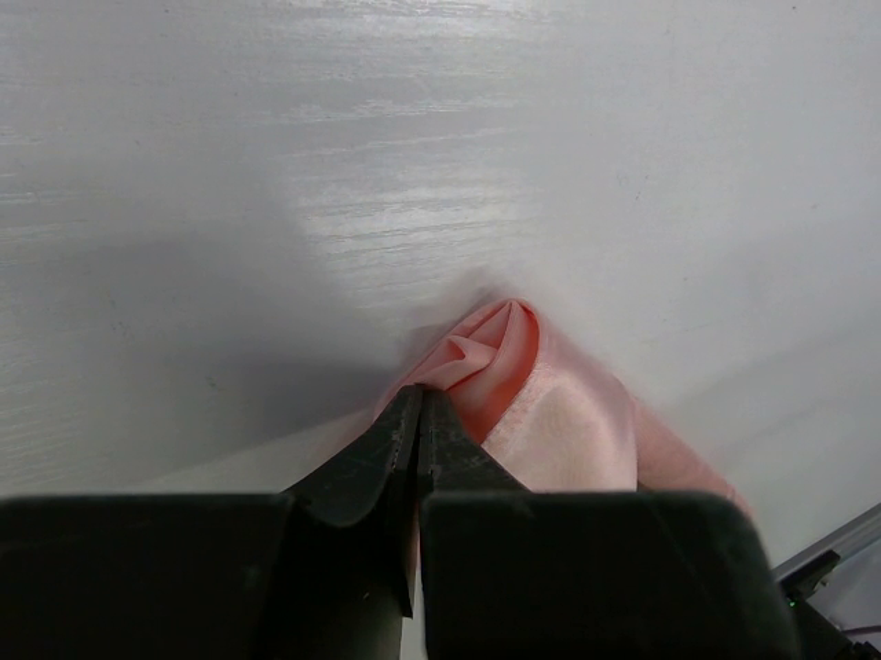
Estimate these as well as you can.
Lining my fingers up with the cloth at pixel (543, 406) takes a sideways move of 0.033 metres right.
